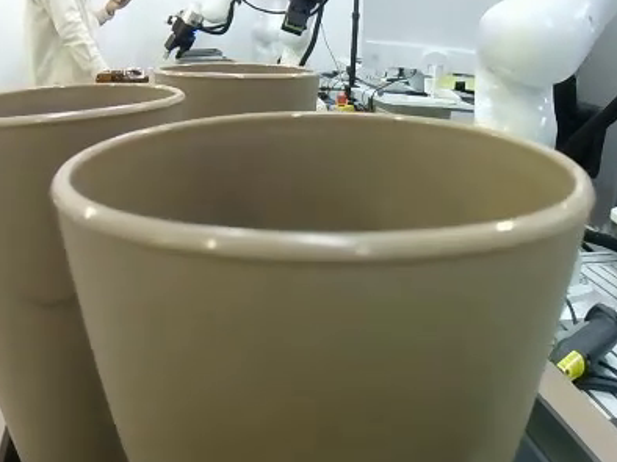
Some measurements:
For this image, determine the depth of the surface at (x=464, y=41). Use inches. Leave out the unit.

84.3

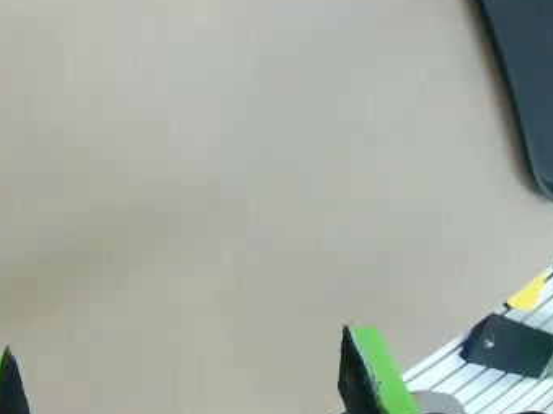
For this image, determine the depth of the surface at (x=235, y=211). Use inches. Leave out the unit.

13.5

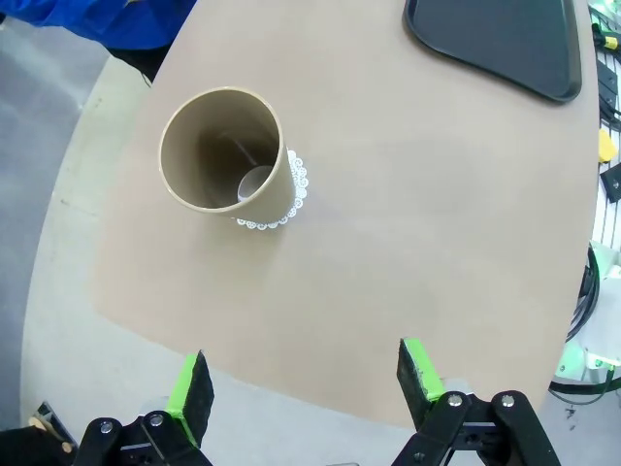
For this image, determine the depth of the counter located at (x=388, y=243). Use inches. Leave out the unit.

14.3

